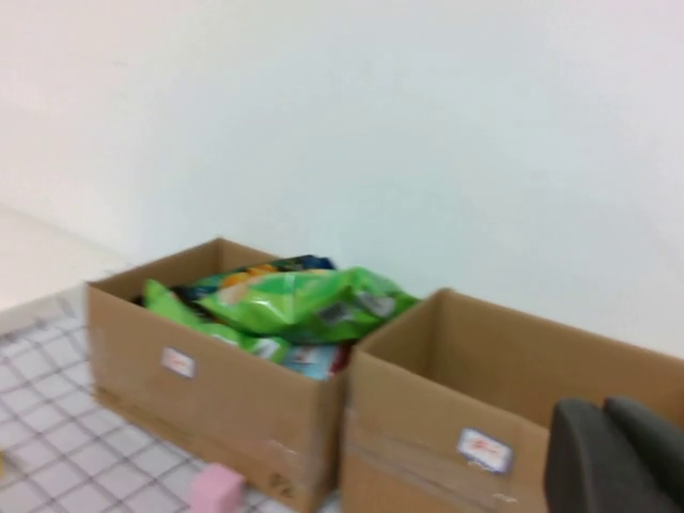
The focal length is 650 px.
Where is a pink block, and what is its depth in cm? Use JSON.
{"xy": [217, 486], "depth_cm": 59.4}
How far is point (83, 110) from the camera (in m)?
0.981
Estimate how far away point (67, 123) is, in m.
1.013
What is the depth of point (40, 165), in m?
1.092
